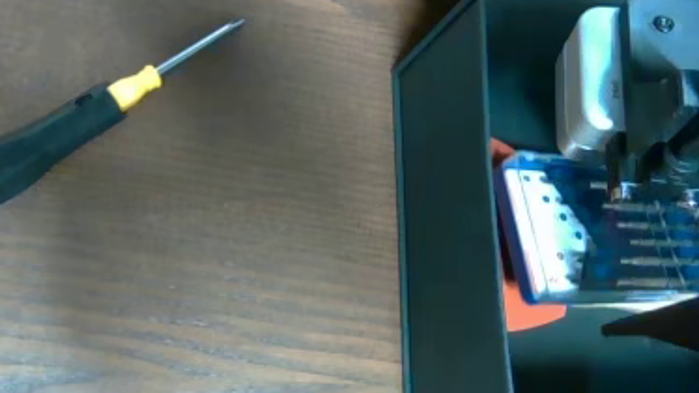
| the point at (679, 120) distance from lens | 17.2 cm |
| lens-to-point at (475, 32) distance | 24.6 cm |
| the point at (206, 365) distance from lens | 25.5 cm |
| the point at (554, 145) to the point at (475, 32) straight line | 11.5 cm |
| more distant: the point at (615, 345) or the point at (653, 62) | the point at (615, 345) |
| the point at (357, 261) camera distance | 29.0 cm |
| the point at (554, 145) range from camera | 33.8 cm |
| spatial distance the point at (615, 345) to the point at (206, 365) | 21.4 cm |
